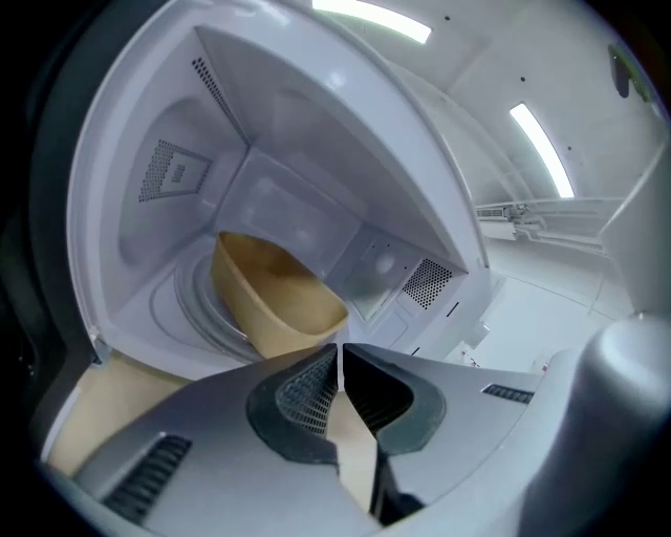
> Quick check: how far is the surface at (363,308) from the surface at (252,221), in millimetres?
273
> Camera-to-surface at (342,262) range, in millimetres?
365
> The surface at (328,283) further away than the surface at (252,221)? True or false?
true
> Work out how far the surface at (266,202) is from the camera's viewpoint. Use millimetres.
290
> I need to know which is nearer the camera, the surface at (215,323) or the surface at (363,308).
surface at (215,323)
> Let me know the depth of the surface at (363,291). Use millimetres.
273
